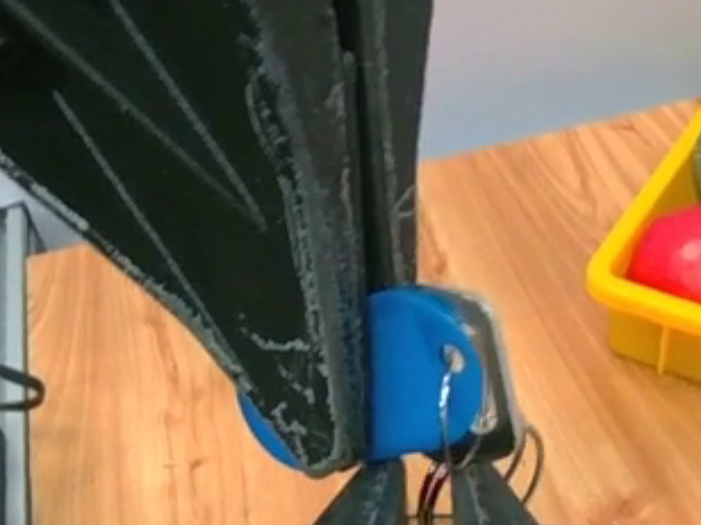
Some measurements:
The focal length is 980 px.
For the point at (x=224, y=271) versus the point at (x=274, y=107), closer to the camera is the point at (x=274, y=107).
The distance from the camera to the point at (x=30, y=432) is 0.557 m.
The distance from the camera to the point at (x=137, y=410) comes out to 0.560 m.
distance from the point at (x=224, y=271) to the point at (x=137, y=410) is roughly 0.445 m
